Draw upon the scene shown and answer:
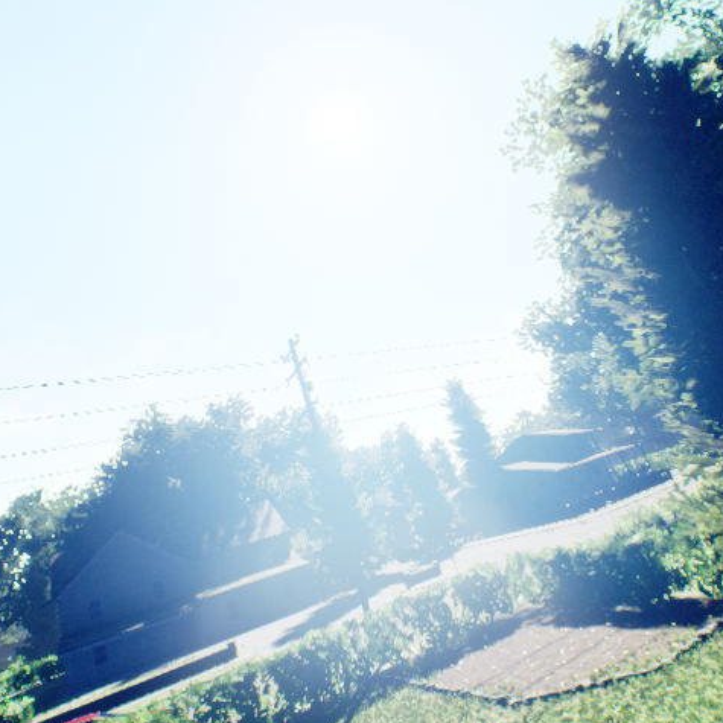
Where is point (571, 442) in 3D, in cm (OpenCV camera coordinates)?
(2658, 1028, 6179)

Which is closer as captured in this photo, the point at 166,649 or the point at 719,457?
the point at 166,649

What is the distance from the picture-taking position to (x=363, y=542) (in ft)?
135

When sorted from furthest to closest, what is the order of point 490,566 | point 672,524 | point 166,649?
point 166,649 → point 672,524 → point 490,566

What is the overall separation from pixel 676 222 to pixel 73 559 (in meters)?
52.9

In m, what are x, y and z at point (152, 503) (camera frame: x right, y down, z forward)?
(-26.13, 17.75, 60.74)

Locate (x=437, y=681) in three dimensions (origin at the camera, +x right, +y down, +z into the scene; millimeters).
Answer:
(1978, 8367, 12694)

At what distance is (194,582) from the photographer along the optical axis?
4507 centimetres

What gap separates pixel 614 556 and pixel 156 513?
59.1 m

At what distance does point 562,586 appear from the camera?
15297mm

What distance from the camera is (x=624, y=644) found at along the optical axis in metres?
11.1

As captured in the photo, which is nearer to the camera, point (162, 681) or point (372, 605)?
point (162, 681)

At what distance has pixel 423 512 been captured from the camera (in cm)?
5811

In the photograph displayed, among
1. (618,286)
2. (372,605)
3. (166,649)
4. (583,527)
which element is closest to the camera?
(618,286)

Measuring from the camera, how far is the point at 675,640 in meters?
10.3

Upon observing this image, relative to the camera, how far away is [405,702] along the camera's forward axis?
11.8 meters

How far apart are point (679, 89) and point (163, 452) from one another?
2679 inches

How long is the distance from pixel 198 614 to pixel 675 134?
45.5 meters

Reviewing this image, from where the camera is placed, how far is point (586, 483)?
2330 inches

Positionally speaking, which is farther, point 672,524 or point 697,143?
point 672,524

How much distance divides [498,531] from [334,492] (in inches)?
1513

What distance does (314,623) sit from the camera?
3085 cm

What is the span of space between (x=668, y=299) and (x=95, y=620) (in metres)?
48.2
